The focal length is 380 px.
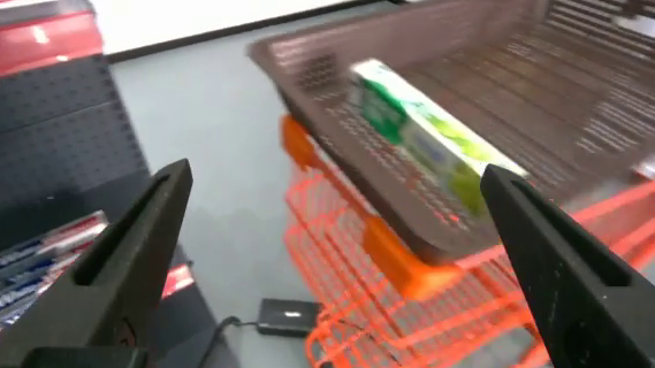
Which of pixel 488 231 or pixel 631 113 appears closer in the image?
pixel 488 231

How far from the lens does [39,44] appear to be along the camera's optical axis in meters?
0.350

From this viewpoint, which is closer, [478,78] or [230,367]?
[478,78]

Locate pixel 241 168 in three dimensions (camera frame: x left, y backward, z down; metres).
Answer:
(0.310, -1.335, -0.056)

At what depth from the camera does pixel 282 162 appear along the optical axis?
1.390m

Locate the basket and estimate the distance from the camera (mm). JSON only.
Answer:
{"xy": [326, 58], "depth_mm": 473}

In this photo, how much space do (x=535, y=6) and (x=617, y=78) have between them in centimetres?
20.0

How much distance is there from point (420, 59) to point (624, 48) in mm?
279

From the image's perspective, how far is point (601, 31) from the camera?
1.832 ft

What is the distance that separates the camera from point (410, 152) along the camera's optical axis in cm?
39.1

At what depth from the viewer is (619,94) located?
1.492 feet

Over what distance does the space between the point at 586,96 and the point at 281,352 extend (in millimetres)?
838

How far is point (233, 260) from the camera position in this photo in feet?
3.623

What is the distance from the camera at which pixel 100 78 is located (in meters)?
0.544

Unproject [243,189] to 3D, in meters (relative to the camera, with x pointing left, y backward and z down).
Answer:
(0.288, -1.275, 0.017)

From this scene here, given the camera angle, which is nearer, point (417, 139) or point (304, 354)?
point (417, 139)

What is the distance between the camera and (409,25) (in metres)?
0.511

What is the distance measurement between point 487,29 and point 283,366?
0.847 metres
